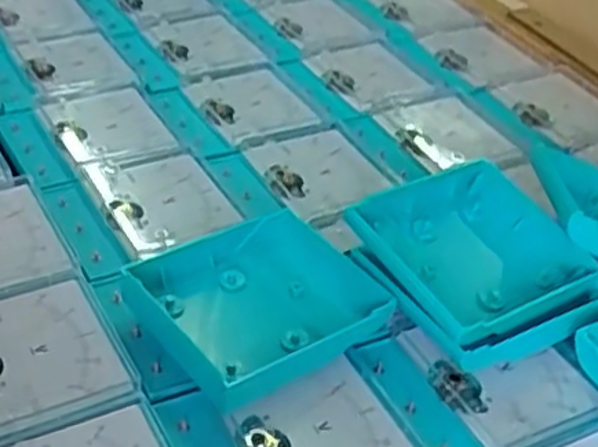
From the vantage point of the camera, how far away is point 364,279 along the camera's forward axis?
0.471 meters

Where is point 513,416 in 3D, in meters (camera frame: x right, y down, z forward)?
(0.111, 0.100, 0.434)

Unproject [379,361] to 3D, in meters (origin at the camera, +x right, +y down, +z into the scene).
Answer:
(0.045, 0.077, 0.464)

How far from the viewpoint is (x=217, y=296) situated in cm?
47.6

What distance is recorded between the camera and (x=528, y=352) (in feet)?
1.503

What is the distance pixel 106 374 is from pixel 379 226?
0.174 m

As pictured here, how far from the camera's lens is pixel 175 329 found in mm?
444

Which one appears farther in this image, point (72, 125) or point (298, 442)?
point (72, 125)

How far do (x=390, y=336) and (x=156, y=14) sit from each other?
16.46 inches

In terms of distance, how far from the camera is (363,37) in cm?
77.4

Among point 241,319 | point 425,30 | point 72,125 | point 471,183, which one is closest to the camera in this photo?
point 241,319

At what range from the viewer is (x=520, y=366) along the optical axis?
0.466 metres

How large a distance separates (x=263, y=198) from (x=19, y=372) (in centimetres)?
20.8

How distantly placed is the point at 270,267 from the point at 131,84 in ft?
0.863

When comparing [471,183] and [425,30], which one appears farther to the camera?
[425,30]

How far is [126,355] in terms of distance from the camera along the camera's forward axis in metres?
0.444

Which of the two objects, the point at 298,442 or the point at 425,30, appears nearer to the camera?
the point at 298,442

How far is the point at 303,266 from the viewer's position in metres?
0.483

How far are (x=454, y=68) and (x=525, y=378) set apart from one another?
14.01 inches

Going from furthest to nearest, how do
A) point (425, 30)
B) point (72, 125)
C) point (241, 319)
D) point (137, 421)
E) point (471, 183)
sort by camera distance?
point (425, 30) > point (72, 125) > point (471, 183) > point (241, 319) > point (137, 421)

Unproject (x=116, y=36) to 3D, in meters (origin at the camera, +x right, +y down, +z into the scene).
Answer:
(-0.159, -0.161, 0.744)

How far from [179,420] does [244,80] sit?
13.93 inches

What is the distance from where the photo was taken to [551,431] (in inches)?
16.88
